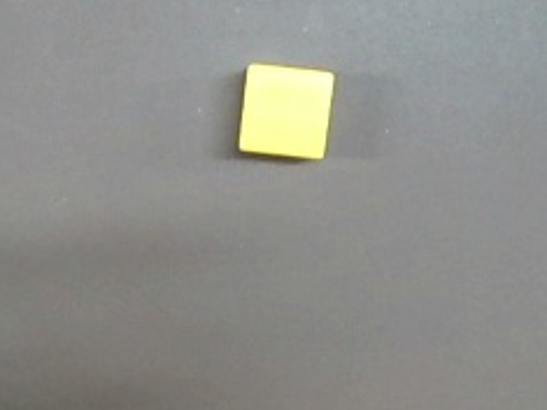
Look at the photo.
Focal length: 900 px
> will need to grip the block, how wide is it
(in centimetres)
5.1
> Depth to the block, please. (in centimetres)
52.4
